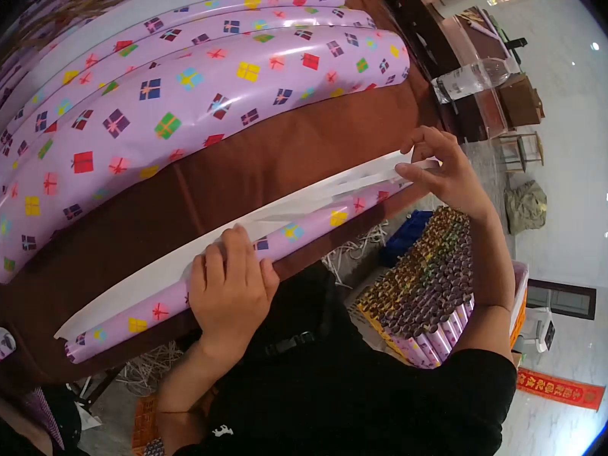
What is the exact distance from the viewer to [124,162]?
0.162 m

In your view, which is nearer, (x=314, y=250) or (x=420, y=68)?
(x=314, y=250)

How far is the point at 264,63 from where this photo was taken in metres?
0.196

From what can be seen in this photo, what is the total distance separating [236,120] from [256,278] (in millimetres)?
167

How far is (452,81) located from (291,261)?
0.483 m

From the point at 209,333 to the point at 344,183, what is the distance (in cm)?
22.1

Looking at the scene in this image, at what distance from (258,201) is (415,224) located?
1.446 m

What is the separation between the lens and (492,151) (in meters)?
2.155

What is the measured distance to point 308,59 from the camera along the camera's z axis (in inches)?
8.59

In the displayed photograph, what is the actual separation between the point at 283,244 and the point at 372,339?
3.020 feet

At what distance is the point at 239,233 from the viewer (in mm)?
231

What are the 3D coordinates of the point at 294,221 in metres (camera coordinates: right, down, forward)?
(-0.011, -0.008, 0.265)

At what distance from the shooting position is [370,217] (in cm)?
33.4

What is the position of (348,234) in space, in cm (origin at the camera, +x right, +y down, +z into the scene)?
(6.1, 0.9, 32.0)

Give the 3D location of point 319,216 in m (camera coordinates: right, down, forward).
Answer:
(0.018, -0.013, 0.270)

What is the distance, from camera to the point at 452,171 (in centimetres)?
21.0

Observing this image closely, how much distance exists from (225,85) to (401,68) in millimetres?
308

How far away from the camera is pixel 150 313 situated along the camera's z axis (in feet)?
0.629

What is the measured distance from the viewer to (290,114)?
27.1 centimetres
